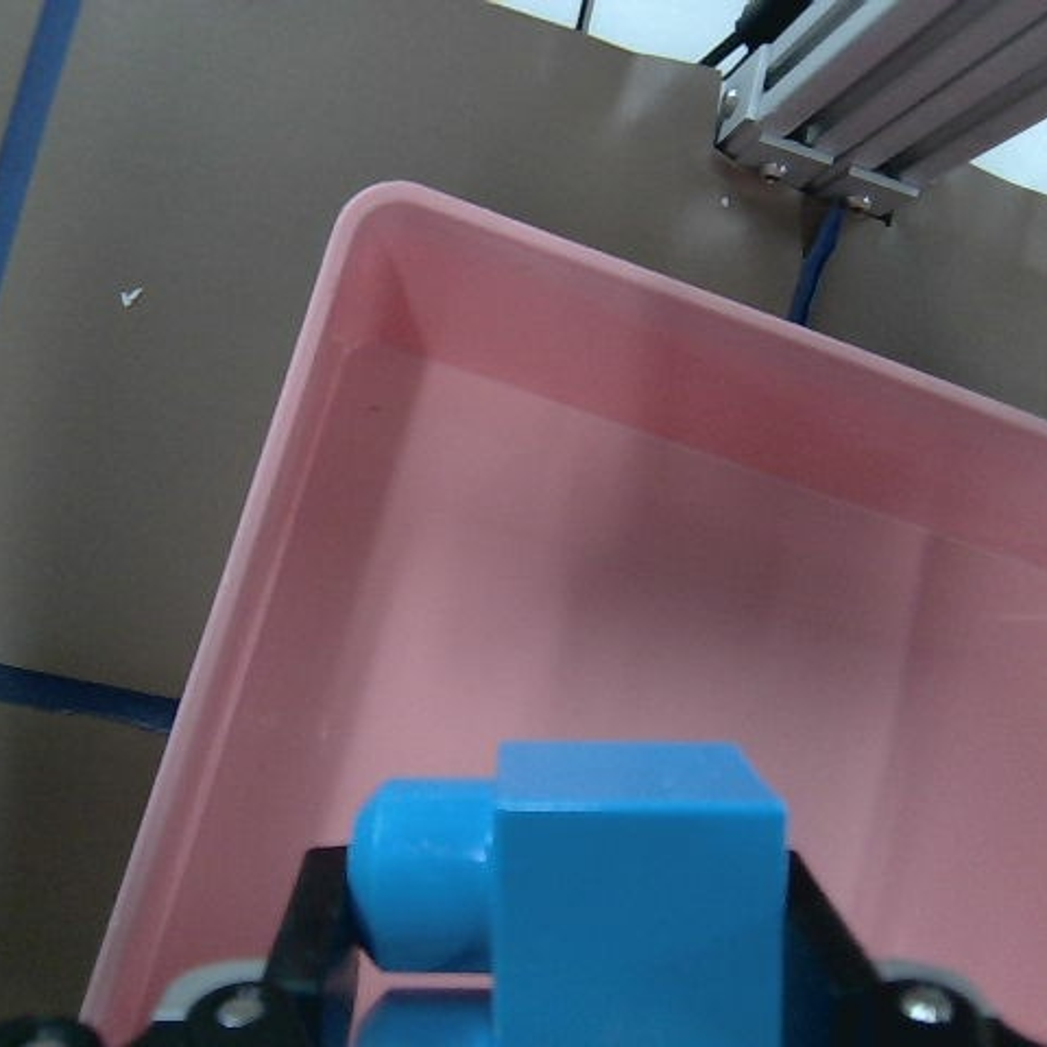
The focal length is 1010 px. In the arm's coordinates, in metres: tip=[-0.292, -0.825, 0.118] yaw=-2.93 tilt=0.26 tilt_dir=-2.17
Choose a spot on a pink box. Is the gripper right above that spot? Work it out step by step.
Pink box: pixel (574, 496)
Going straight down, the gripper lands at: (563, 889)
Error right in the image ≈ 0.036 m
Error up in the image ≈ 0.076 m
Image right, in the arm's axes = (cos(yaw), sin(yaw)) = (cos(-2.93), sin(-2.93)) = (-0.978, -0.210)
Image up, in the arm's axes = (-sin(yaw), cos(yaw)) = (0.210, -0.978)
Move = error right · image right + error up · image up = 0.036 · (-0.978, -0.210) + 0.076 · (0.210, -0.978) = (-0.019, -0.082) m
Goal = tip + move = (-0.292, -0.825) + (-0.019, -0.082) = (-0.311, -0.907) m
Length of the move = √((-0.019)² + (-0.082)²) = 0.084 m
Lined up (within 0.02 m)? 0.084 ≥ 0.02, so no
